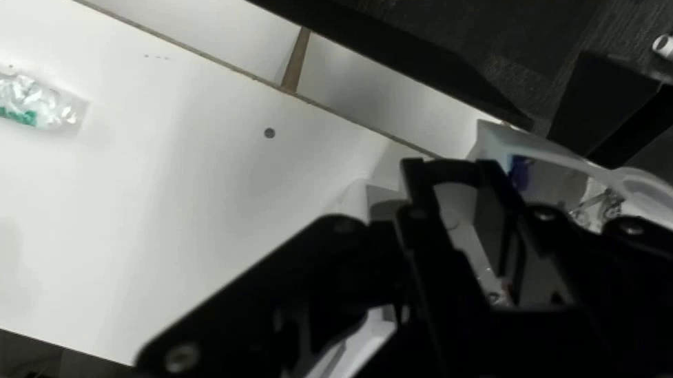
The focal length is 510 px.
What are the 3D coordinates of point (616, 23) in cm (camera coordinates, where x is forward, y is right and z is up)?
(110.2, 63.4, 37.4)

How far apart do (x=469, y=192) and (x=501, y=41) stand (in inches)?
41.85

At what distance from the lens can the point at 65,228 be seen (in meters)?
0.408

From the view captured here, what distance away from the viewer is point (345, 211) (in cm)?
37.8

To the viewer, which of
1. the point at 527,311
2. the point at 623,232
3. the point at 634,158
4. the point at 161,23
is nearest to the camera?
the point at 527,311

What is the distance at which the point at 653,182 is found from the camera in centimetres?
23.0

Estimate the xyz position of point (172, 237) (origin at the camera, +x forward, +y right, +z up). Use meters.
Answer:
(0.413, -0.131, -0.039)

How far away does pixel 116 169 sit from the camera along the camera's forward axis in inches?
15.21

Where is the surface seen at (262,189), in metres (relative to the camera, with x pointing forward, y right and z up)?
(0.395, -0.057, 0.000)

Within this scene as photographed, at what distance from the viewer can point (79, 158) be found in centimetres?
38.2

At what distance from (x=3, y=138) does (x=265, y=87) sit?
193 mm

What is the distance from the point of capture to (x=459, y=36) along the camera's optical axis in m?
1.116

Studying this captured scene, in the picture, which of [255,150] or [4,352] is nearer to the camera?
[255,150]

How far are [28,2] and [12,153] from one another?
4.41 inches

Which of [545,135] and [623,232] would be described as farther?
[545,135]

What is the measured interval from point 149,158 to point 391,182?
0.183 metres

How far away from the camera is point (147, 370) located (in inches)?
3.14

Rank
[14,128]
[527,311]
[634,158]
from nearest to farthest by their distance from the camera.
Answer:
[527,311] → [14,128] → [634,158]

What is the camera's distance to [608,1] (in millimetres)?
1082

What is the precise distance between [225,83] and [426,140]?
39.5 cm

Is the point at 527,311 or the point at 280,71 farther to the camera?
the point at 280,71

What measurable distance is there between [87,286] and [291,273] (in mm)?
388

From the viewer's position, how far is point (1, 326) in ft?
1.478
